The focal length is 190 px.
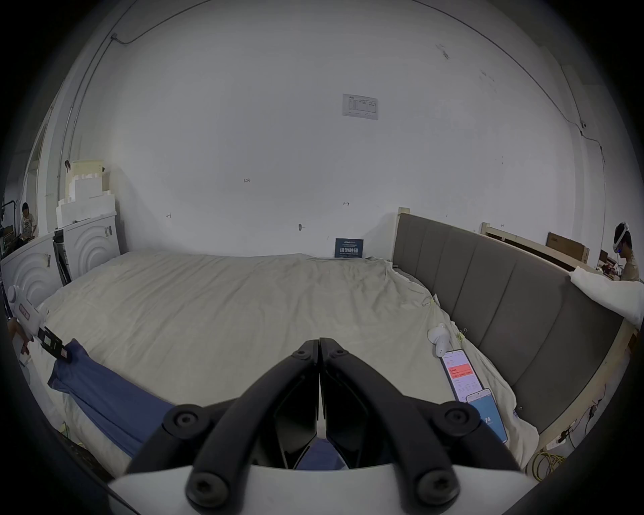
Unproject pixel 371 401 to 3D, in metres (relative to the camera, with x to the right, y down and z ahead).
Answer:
(0.017, 0.049, 0.052)

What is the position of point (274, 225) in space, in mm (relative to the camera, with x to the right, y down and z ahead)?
(-289, -196, 1123)

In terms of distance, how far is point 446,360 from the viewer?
37.2 cm

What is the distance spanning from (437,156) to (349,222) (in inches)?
30.55

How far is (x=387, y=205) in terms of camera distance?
1.110 m

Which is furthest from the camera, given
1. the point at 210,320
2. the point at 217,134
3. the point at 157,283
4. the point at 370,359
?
the point at 217,134

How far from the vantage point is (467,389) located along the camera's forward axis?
0.277 metres

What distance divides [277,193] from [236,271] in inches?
20.09

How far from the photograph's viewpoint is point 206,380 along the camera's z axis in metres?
0.312

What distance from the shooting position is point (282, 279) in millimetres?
808

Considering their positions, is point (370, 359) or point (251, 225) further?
point (251, 225)

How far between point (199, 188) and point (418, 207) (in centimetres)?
143.2

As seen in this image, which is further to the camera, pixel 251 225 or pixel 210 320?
pixel 251 225

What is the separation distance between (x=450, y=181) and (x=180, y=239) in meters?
1.943

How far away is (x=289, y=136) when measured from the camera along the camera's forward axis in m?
0.957

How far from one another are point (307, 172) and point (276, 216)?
0.320 meters

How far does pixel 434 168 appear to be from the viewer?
1.035 meters

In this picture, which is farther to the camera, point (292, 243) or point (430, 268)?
point (292, 243)

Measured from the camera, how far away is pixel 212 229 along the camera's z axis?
1105 millimetres

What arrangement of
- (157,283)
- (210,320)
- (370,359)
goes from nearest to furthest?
(370,359)
(210,320)
(157,283)

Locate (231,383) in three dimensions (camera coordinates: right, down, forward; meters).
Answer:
(-0.196, 0.269, 0.322)

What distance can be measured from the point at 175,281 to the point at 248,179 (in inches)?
27.75

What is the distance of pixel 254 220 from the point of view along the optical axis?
1.105 metres
